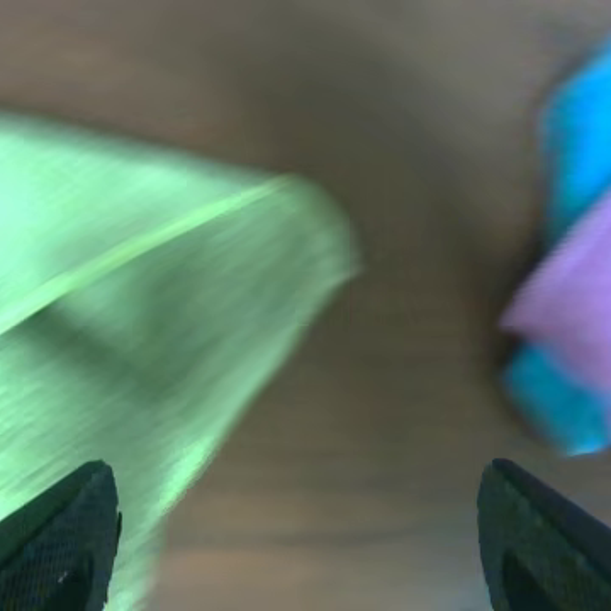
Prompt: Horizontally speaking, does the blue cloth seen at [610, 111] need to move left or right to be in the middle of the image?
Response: left

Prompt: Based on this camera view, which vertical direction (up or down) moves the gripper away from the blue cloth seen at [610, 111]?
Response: down

